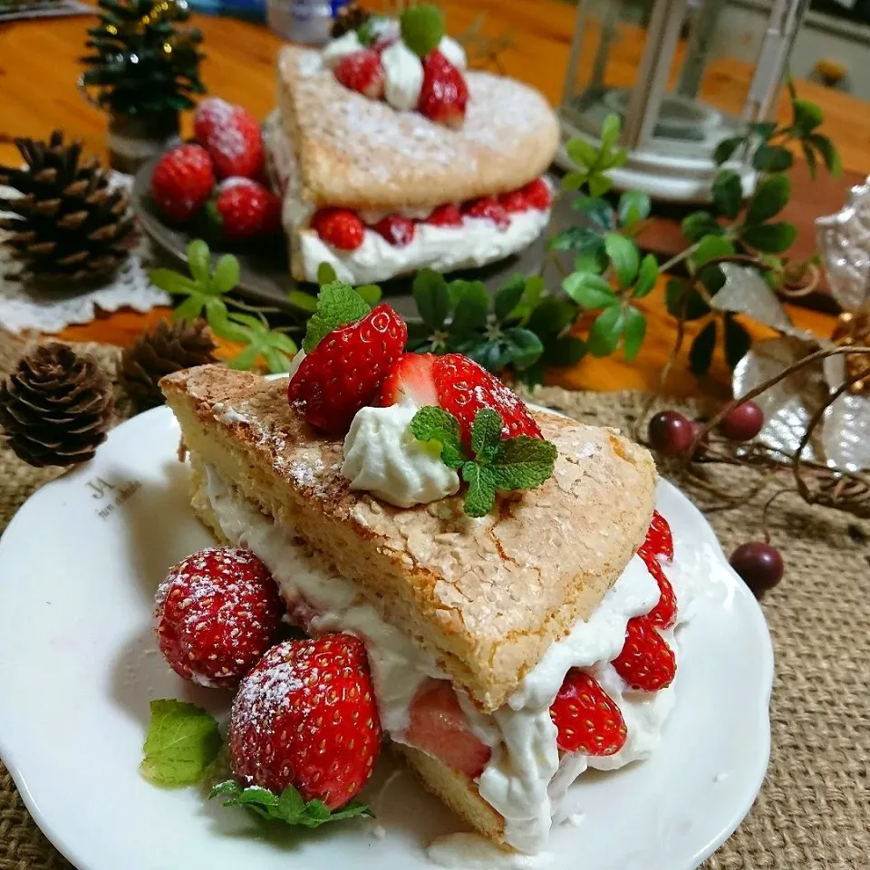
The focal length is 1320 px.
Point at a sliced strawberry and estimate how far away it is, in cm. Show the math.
Position in the image: (347, 370)
Opposite edges: (304, 418), (397, 314)
Apparent span = sqrt((397 - 304)^2 + (418 - 314)^2) = 140 px
True span: about 3.0 cm
Distance from the camera = focal length * true span / apparent span = 1320 * 3.0 / 140 = 28.3 cm
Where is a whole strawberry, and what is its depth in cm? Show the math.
Position in the image: (307, 720)
Opposite edges: (280, 792), (333, 634)
Apparent span = sqrt((333 - 280)^2 + (792 - 634)^2) = 167 px
True span: about 3.3 cm
Distance from the camera = focal length * true span / apparent span = 1320 * 3.3 / 167 = 26.1 cm
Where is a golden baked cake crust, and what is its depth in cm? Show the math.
Position in the image: (437, 544)
Opposite edges: (183, 435), (607, 587)
Apparent span = sqrt((607 - 183)^2 + (587 - 435)^2) = 450 px
True span: about 9.6 cm
Distance from the camera = focal length * true span / apparent span = 1320 * 9.6 / 450 = 28.2 cm
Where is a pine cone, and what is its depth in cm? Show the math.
Position in the image: (163, 358)
Opposite edges: (124, 388), (206, 325)
Apparent span = sqrt((206 - 124)^2 + (388 - 325)^2) = 103 px
True span: about 2.8 cm
Distance from the camera = focal length * true span / apparent span = 1320 * 2.8 / 103 = 35.9 cm
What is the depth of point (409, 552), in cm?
27.0
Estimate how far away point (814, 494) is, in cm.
38.3
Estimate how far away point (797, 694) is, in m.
0.325
